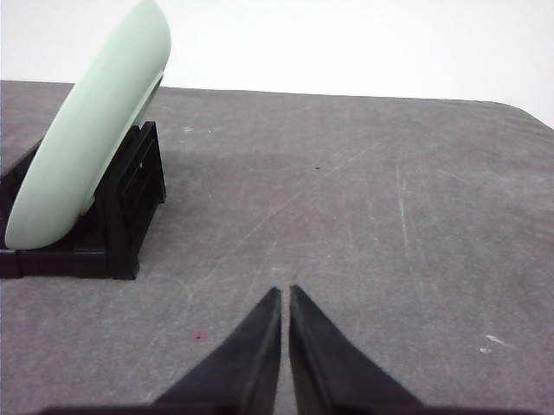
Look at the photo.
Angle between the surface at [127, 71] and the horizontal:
80°
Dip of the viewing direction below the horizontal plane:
33°
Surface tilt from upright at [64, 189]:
21°
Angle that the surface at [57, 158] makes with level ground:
89°
